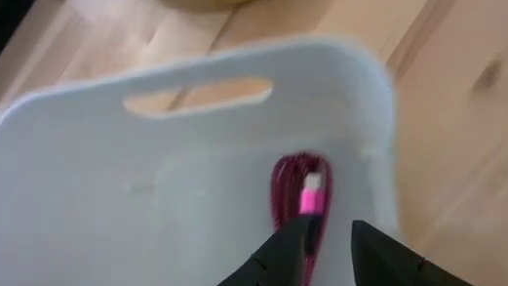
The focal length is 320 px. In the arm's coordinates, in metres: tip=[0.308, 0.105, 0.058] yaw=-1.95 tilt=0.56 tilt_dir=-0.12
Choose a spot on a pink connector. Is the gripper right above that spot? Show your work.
Pink connector: pixel (312, 194)
Going straight down, the gripper lands at: (338, 234)
Offset right in the picture ≈ -0.012 m
Offset up in the picture ≈ 0.019 m
Picture right, in the arm's axes = (cos(yaw), sin(yaw)) = (cos(-1.95), sin(-1.95)) = (-0.370, -0.929)
Picture up, in the arm's axes = (-sin(yaw), cos(yaw)) = (0.929, -0.370)
Move = offset right · picture right + offset up · picture up = -0.012 · (-0.370, -0.929) + 0.019 · (0.929, -0.370) = (0.022, 0.004) m
New position = tip + move = (0.308, 0.105) + (0.022, 0.004) = (0.330, 0.109) m
Length of the move = √(0.022² + 0.004²) = 0.022 m
Lined up (within 0.02 m)? 0.022 ≥ 0.02, so no
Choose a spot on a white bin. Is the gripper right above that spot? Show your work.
White bin: pixel (128, 210)
Going straight down, the gripper lands at: (338, 234)
Offset right in the picture ≈ -0.118 m
Offset up in the picture ≈ 0.014 m
Picture right, in the arm's axes = (cos(yaw), sin(yaw)) = (cos(-1.95), sin(-1.95)) = (-0.370, -0.929)
Picture up, in the arm's axes = (-sin(yaw), cos(yaw)) = (0.929, -0.370)
Move = offset right · picture right + offset up · picture up = -0.118 · (-0.370, -0.929) + 0.014 · (0.929, -0.370) = (0.057, 0.104) m
New position = tip + move = (0.308, 0.105) + (0.057, 0.104) = (0.365, 0.209) m
Length of the move = √(0.057² + 0.104²) = 0.119 m
Lined up (within 0.02 m)? 0.119 ≥ 0.02, so no
